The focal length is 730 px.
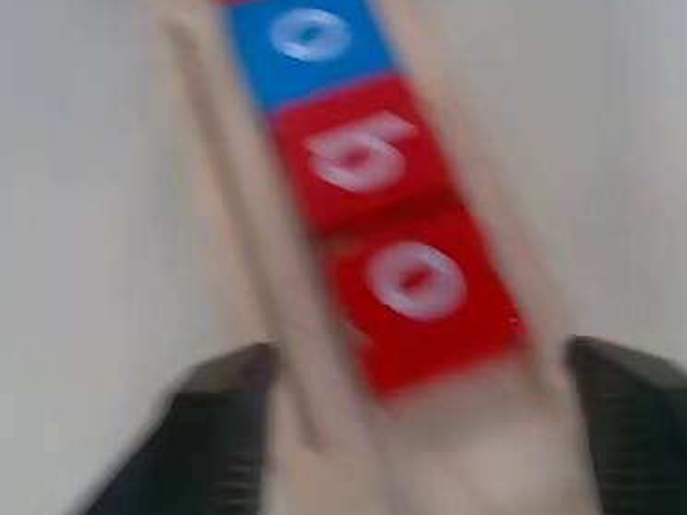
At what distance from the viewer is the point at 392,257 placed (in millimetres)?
142

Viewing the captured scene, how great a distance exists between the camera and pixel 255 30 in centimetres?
17.3

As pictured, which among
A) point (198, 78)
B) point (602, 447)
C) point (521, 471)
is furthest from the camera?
point (198, 78)

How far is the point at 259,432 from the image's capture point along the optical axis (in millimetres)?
86

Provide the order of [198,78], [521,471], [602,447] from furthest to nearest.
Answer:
[198,78]
[521,471]
[602,447]

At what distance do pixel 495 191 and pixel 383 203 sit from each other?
2.6 centimetres

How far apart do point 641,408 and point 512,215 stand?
0.081m

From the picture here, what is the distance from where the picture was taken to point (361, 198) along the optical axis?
149mm

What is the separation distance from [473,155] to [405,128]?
1.7cm

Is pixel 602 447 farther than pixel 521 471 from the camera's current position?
No

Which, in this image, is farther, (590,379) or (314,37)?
(314,37)

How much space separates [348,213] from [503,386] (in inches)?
1.81

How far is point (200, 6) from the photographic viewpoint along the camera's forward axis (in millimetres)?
189

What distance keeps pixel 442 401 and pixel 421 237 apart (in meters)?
0.032

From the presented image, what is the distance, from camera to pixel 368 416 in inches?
5.46

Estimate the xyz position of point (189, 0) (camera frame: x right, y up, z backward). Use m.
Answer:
(-0.039, 0.065, -0.191)

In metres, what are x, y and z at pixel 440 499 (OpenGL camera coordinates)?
(0.018, -0.045, -0.131)

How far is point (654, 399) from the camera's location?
7.4 centimetres

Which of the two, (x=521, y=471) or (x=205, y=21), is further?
(x=205, y=21)

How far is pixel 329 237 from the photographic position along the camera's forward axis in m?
0.149

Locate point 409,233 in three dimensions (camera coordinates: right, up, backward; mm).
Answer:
(13, 5, -144)

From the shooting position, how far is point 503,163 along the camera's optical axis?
0.520 ft

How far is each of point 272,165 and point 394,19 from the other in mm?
48
